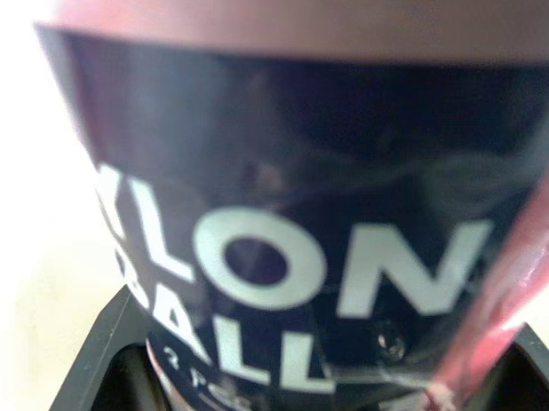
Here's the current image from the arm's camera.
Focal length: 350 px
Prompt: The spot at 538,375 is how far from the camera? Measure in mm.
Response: 57

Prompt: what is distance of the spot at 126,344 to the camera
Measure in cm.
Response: 6.2

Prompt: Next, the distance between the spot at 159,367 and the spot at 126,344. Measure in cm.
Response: 0.7

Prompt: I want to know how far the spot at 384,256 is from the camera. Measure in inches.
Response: 1.9

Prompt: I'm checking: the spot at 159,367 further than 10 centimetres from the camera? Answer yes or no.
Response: No

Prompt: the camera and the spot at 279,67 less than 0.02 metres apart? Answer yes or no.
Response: No

